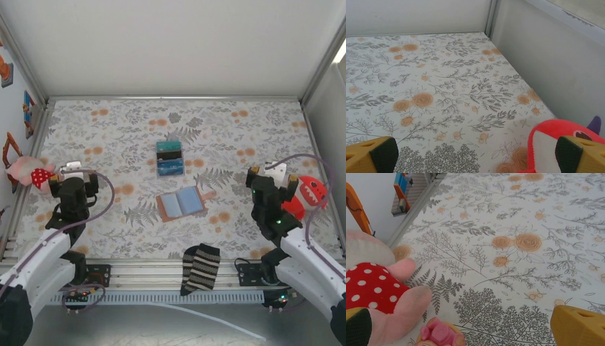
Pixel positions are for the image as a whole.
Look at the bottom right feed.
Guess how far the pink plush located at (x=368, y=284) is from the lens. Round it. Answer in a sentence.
I'd estimate 21 cm.
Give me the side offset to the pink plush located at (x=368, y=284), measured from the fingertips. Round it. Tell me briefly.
Roughly 10 cm left for the pink plush located at (x=368, y=284).
